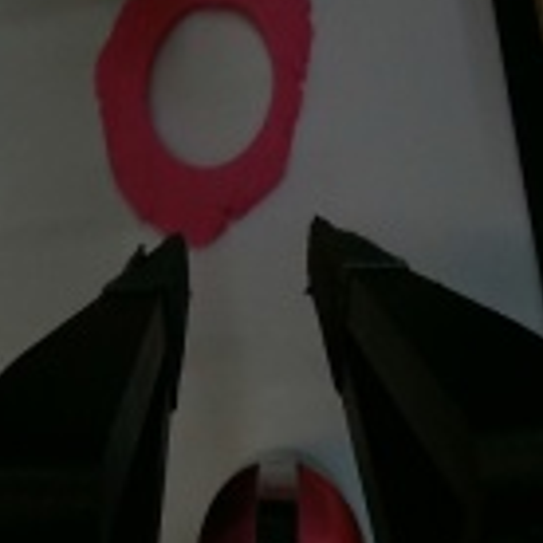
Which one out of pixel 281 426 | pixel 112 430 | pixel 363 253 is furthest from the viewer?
pixel 281 426

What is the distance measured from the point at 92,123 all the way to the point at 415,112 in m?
0.131

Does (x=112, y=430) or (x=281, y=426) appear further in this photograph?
(x=281, y=426)

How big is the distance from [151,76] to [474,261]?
0.452ft

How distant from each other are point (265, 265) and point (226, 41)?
73 mm

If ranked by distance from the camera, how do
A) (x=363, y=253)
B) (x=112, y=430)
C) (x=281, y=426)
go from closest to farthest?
1. (x=112, y=430)
2. (x=363, y=253)
3. (x=281, y=426)

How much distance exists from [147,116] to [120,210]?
0.032m

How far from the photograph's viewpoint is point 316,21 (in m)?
0.250

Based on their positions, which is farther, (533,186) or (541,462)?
(533,186)

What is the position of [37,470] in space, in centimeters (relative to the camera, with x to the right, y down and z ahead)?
(-2.7, 1.7, 7.1)

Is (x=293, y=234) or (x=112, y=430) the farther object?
(x=293, y=234)

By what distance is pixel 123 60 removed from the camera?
0.827 ft

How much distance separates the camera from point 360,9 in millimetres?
249

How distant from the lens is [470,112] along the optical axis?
0.240m

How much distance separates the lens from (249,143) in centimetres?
24.5

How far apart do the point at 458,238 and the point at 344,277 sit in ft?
0.415

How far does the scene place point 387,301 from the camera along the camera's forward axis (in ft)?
0.344

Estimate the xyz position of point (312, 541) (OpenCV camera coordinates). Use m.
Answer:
(0.013, 0.064, 0.204)

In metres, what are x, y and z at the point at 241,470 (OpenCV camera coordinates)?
(-0.010, 0.049, 0.211)

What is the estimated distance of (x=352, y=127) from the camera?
242 millimetres

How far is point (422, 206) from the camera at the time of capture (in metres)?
0.236

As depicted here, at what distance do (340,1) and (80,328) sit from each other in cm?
18.7

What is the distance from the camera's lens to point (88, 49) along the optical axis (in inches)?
10.03
